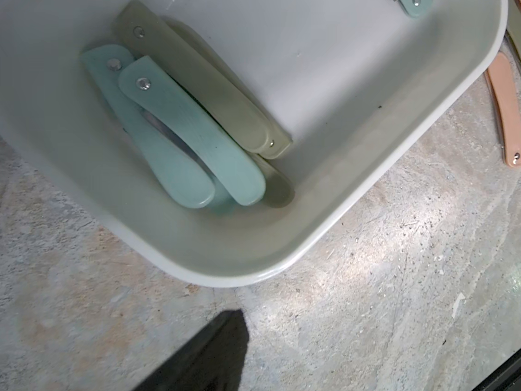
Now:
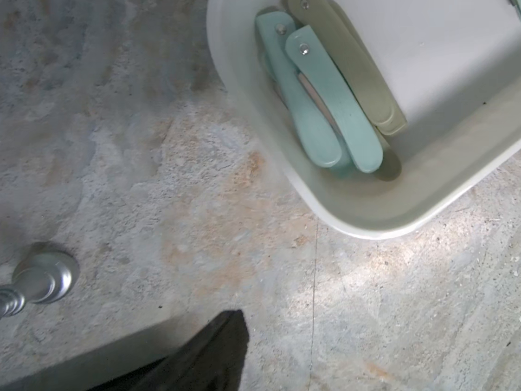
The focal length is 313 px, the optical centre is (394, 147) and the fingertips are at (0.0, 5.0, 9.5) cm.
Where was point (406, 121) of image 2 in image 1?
[292, 141]
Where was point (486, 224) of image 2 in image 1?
[403, 229]
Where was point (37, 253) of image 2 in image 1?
out of view
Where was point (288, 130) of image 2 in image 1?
[145, 175]
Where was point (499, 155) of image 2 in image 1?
[386, 159]
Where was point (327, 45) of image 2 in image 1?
[175, 74]
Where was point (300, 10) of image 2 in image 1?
[136, 39]
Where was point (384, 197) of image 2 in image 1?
[276, 226]
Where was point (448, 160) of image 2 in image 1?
[340, 175]
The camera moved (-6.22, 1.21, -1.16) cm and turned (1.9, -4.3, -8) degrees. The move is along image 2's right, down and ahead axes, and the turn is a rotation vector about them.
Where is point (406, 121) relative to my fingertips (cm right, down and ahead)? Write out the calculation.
In image 1: (292, 141)
Lens distortion: small
Corrected for the turn = (292, 141) rotated by (-1.9, 4.3, 8) degrees = (318, 139)
Disparity in x = 318 − 406 = -88 px
Pixels from centre = 318 − 394 = -76 px
Depth = (focal length × move right − pixels from centre × move ahead) / disparity = (313 × (-6.22) − (-76) × (-1.16)) / (-88) = (-1946.86 − 88.16) / (-88) = -2035.02 / (-88) = 23.1 cm
Right of the camera = (x − centre x) × depth / focal length = (406 − 394) × 23.1 / 313 = 0.9 cm
Down from the camera = (y − centre y) × depth / focal length = (121 − 147) × 23.1 / 313 = -1.9 cm
Offset = (right, down, depth) − fingertips = (0.9, -1.9, 23.1) − (0.0, 5.0, 9.5) = (0.9, -6.9, 13.6) cm
Would the fingertips close on that exact spot? no
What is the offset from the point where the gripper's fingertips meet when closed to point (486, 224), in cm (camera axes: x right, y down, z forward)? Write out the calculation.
In image 1: (403, 229)
Lens distortion: small
Corrected for the turn = (403, 229) rotated by (-1.9, 4.3, 8) degrees = (414, 243)
Disparity in x = 414 − 486 = -72 px
Pixels from centre = 414 − 394 = 20 px
Depth = (focal length × move right − pixels from centre × move ahead) / disparity = (313 × (-6.22) − 20 × (-1.16)) / (-72) = (-1946.86 − (-23.2)) / (-72) = -1923.66 / (-72) = 26.7 cm
Right of the camera ≈ 8.0 cm
Down from the camera ≈ 6.2 cm
Offset = (right, down, depth) − fingertips = (8.0, 6.2, 26.7) − (0.0, 5.0, 9.5) = (8.0, 1.2, 17.2) cm
Would the fingertips close on that exact spot? no
